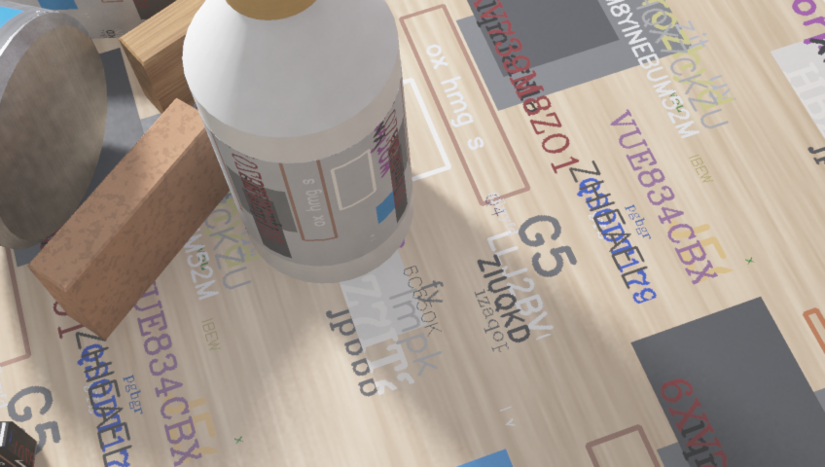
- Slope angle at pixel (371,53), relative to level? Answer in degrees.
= 56
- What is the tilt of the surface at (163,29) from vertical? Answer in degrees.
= 90
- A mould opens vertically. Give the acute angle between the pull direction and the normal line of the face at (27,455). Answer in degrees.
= 90
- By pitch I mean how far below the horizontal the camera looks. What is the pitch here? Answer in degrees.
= 63
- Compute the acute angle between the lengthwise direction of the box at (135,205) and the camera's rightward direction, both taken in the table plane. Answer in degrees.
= 56
